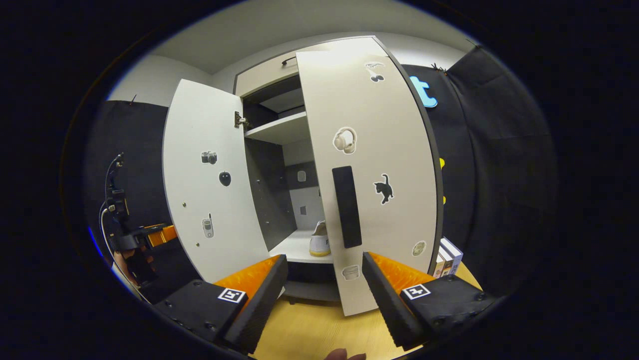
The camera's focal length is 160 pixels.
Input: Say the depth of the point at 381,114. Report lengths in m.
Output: 0.304 m.
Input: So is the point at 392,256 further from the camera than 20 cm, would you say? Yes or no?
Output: Yes.
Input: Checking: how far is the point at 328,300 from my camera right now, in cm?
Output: 39.1 cm.
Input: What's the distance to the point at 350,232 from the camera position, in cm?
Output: 31.5 cm.
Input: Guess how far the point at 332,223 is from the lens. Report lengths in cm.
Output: 32.7 cm.
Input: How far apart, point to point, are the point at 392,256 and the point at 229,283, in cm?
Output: 35.6 cm.
